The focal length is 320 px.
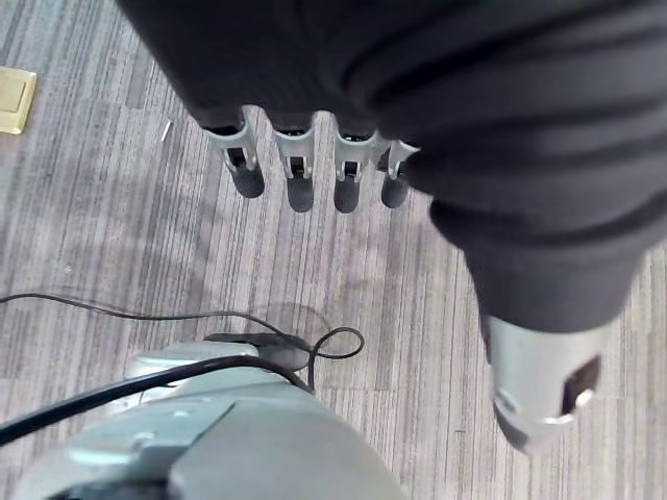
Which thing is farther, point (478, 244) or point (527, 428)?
point (527, 428)

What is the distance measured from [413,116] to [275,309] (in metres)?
0.572

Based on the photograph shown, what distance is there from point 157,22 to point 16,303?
699 millimetres

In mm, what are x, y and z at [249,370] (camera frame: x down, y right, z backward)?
(95, -85, -305)

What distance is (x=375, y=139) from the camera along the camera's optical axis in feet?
0.565

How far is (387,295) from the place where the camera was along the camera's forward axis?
2.143 ft

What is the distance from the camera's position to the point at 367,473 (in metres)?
0.153

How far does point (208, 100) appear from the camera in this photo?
0.321 feet

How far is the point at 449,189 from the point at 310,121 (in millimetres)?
100

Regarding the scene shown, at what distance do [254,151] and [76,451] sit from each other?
0.163 metres

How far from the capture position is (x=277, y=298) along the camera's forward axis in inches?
24.18

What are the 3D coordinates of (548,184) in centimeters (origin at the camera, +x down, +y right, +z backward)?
(-1.6, 4.0, -6.2)

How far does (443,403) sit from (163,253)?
0.617m

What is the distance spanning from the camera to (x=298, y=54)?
7.4 centimetres

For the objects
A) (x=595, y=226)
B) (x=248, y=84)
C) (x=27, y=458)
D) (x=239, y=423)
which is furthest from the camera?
(x=27, y=458)

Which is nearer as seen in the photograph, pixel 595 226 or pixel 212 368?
pixel 595 226

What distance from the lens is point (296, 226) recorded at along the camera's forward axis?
0.622 m

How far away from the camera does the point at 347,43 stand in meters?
0.065

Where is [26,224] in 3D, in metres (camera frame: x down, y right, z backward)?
(-0.076, -0.530, -0.547)

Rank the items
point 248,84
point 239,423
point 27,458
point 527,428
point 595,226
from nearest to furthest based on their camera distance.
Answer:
point 595,226, point 248,84, point 527,428, point 239,423, point 27,458

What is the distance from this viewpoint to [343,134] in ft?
0.545

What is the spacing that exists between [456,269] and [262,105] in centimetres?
65.0

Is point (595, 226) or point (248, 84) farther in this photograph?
point (248, 84)
